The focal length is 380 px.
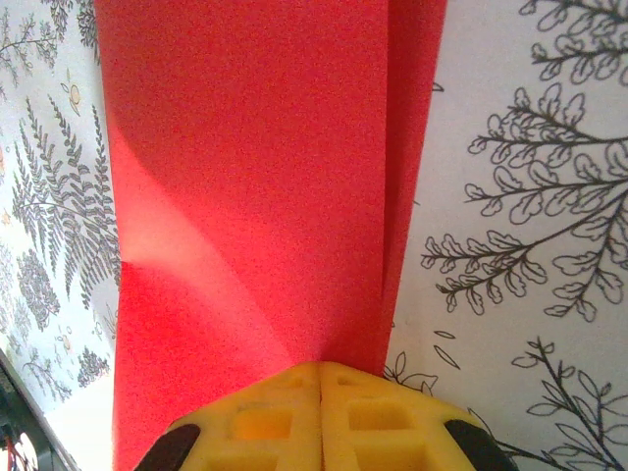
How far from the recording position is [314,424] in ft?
0.21

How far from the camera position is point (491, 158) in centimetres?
6.1

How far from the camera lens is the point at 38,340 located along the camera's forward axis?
0.846 ft

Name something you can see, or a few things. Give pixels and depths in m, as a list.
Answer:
- sheet [246, 167]: 0.093 m

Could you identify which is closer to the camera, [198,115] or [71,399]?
[198,115]

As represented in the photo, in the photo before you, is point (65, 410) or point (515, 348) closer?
point (515, 348)

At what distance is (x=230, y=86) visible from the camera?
90 millimetres

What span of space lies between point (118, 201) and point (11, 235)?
0.17m

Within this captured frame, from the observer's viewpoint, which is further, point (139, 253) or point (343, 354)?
point (139, 253)

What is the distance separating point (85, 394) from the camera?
216 millimetres

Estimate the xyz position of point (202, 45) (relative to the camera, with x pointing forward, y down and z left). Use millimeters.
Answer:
(92, -46, 28)

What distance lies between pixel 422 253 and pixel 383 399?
28 mm

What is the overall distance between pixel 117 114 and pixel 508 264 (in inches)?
4.73

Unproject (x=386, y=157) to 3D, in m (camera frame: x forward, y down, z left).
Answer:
(0.072, -0.014, -0.013)

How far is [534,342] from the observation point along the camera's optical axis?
0.204 ft

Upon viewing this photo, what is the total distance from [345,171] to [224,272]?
0.161ft

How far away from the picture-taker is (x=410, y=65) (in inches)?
2.59

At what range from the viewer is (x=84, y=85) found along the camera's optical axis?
14.4 centimetres
